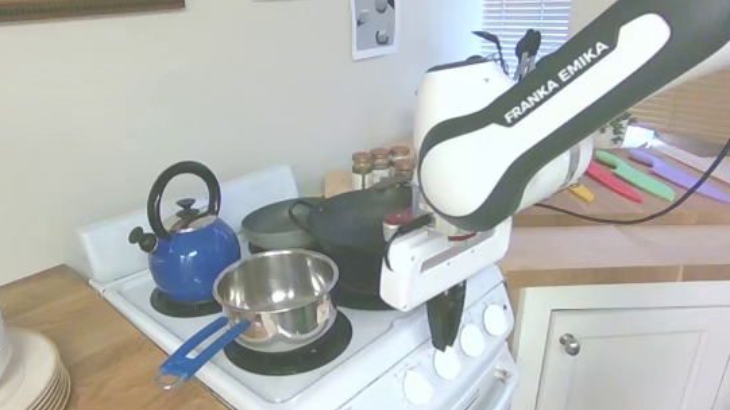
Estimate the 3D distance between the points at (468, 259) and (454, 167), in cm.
22.8
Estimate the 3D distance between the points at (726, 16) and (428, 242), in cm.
32.1
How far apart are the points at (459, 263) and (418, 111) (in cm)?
18.7
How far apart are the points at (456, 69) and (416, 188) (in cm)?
13.5
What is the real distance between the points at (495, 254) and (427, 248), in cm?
13.9
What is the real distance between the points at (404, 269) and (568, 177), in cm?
18.0
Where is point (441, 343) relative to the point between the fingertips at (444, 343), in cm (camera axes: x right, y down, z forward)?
-0.7, -0.3, -1.4
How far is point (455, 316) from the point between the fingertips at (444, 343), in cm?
4.5
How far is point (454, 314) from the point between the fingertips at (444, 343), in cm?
4.7
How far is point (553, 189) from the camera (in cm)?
47.5
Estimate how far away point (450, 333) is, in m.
0.66
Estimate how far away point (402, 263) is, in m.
0.56
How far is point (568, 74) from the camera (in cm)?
36.4
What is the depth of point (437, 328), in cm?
65.7
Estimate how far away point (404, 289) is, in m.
0.57
